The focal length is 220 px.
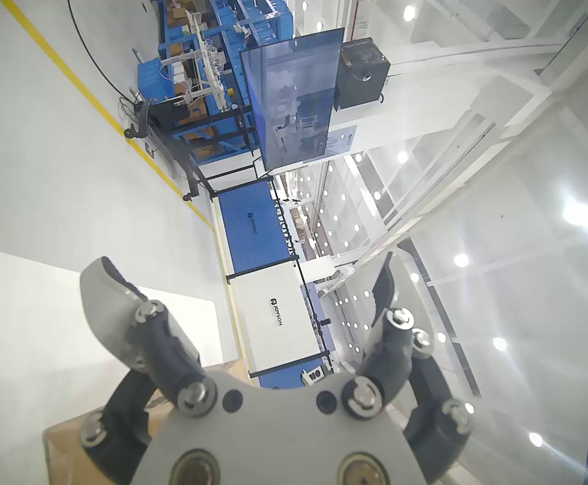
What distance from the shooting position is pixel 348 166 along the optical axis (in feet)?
18.911

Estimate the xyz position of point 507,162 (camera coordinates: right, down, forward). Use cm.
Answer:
(392.2, -144.8, 352.1)

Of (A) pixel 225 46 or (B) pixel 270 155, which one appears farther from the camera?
(A) pixel 225 46

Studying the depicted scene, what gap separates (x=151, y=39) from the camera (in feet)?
9.849

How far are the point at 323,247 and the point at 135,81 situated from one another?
5.842 metres

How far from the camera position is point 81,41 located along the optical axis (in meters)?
1.384

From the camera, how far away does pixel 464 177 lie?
4.062m

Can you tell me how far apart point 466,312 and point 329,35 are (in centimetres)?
522.1

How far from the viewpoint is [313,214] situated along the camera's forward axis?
6.731m

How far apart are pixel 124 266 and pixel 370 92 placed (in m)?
3.637

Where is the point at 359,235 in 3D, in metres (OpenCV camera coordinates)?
(2.376, -0.337, 6.664)

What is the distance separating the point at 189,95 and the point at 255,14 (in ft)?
10.485

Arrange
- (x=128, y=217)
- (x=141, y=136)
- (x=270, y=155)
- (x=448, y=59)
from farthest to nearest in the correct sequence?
(x=448, y=59)
(x=270, y=155)
(x=141, y=136)
(x=128, y=217)

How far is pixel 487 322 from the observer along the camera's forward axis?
3888 mm

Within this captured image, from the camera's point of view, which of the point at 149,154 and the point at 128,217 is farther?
the point at 149,154

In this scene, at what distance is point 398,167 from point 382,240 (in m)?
1.814

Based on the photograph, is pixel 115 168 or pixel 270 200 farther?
pixel 270 200

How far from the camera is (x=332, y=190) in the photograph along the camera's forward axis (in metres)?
6.606

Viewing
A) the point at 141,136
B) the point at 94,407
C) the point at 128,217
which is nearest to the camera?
the point at 94,407

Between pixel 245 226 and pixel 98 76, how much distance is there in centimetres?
241.1

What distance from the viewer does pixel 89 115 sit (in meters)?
1.325

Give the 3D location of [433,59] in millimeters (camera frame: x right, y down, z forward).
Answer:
(2328, -2852, 3115)

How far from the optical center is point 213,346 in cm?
73.0
